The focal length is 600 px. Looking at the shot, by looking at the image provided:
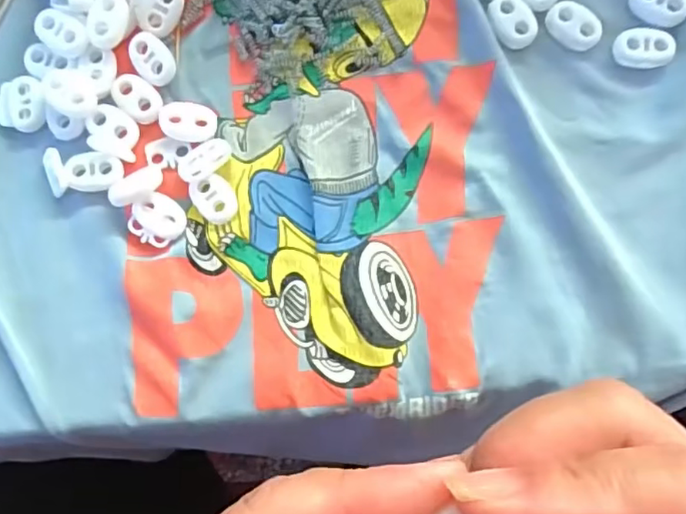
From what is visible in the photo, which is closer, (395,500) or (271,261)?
(395,500)

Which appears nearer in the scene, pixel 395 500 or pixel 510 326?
pixel 395 500

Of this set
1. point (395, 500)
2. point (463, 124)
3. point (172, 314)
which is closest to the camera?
point (395, 500)

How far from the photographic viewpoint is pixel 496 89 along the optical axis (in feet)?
0.805

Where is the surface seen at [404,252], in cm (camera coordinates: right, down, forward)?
(2.3, -0.1, 23.6)

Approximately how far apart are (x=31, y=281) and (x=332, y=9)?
161 millimetres

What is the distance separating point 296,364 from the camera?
22.6 centimetres

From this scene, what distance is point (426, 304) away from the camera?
23.2 centimetres

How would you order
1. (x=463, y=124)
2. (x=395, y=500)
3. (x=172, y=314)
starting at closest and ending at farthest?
(x=395, y=500)
(x=172, y=314)
(x=463, y=124)

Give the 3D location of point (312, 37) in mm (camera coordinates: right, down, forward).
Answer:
(-13, -88, 247)

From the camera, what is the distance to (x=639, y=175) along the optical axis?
0.804ft

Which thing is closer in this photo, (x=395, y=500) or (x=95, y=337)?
(x=395, y=500)

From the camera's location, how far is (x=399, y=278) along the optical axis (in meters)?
0.234

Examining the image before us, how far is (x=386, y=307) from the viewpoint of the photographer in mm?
230

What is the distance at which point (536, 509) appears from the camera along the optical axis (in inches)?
4.31

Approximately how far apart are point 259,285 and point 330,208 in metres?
0.041

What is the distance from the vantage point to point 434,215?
239mm

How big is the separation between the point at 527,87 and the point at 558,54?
20 mm

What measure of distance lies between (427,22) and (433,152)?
0.055 meters

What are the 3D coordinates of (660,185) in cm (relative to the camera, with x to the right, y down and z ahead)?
(12.0, -2.7, 24.4)

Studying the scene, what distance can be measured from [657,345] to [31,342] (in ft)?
0.772

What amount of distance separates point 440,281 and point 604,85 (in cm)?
10.3

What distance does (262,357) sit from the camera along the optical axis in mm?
227
